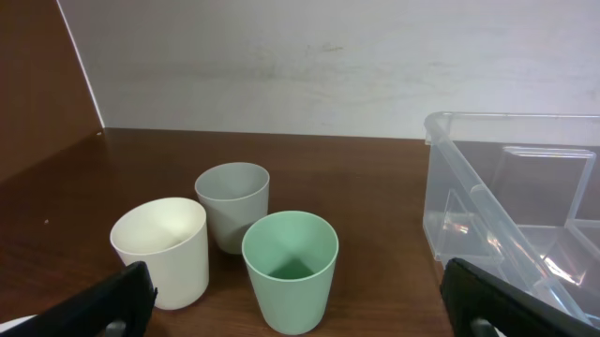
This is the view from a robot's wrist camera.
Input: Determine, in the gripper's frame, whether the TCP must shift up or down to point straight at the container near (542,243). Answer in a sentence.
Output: For pointing at the container near (542,243), the required vertical shift in the end effector's frame is down.
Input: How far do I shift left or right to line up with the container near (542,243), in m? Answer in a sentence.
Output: The left-right offset of the container near (542,243) with respect to the end effector is 0.266 m right.
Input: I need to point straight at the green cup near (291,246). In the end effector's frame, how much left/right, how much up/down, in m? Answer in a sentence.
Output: The sideways and vertical offset from the gripper's axis to the green cup near (291,246) is 0.009 m left and 0.120 m down.
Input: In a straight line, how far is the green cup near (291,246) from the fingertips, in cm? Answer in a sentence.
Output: The gap from the gripper tips to the green cup near (291,246) is around 19.7 cm.
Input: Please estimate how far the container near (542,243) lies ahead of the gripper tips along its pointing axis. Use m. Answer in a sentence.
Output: The forward distance from the fingertips along the tool axis to the container near (542,243) is 0.192 m.
